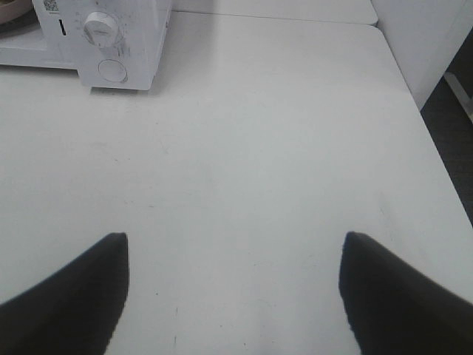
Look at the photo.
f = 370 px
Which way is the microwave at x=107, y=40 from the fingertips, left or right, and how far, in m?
0.142 meters left

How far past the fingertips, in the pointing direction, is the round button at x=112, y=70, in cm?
39.5 centimeters

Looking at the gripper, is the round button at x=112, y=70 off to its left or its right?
Left

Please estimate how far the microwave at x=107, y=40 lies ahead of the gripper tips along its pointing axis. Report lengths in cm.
35.5 centimeters

